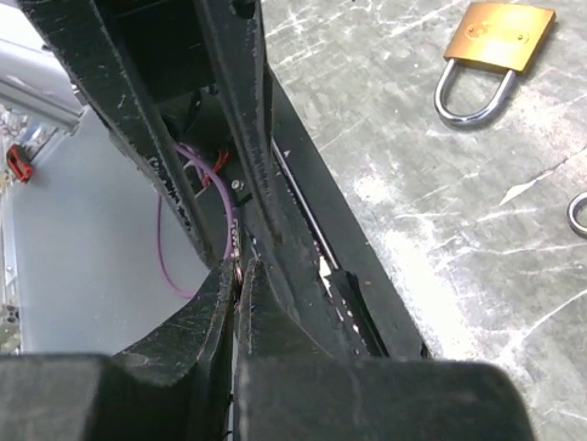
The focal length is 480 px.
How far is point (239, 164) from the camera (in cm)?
52.0
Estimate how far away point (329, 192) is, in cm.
45.1
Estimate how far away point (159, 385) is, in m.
0.042
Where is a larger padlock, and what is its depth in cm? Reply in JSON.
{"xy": [499, 34], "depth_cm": 37.0}
